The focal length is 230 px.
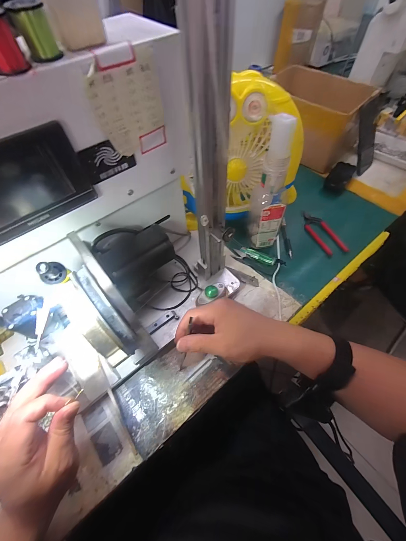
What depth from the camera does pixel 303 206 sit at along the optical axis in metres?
0.584

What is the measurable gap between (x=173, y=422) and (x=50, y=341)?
0.787ft

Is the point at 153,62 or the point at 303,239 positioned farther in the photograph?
the point at 303,239

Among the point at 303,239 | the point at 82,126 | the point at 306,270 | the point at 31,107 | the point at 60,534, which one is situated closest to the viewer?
the point at 31,107

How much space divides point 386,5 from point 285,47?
50.9 centimetres

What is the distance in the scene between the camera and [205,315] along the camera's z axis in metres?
0.287

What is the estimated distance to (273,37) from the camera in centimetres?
100.4

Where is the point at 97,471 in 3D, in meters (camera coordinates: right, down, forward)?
(-0.144, 0.277, 0.310)

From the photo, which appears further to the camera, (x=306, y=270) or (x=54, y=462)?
(x=306, y=270)

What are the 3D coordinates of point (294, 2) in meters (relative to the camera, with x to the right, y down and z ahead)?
(0.329, -0.961, 0.854)

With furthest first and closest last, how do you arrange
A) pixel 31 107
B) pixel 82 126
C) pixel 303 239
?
1. pixel 303 239
2. pixel 82 126
3. pixel 31 107

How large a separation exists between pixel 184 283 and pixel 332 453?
1.366 feet

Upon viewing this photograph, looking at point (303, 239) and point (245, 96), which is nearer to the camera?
point (245, 96)

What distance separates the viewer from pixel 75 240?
0.269 meters

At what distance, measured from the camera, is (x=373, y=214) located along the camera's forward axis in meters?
0.562

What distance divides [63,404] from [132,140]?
28.9 centimetres

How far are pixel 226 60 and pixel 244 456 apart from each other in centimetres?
63.0

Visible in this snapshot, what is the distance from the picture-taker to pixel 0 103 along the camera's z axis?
18.8 centimetres

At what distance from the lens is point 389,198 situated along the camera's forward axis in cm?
57.7

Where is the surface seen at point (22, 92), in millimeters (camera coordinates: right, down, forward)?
(-145, -142, 192)

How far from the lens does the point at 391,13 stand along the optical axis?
55.9cm

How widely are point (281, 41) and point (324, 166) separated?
0.725 metres

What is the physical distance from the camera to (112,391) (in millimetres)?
353
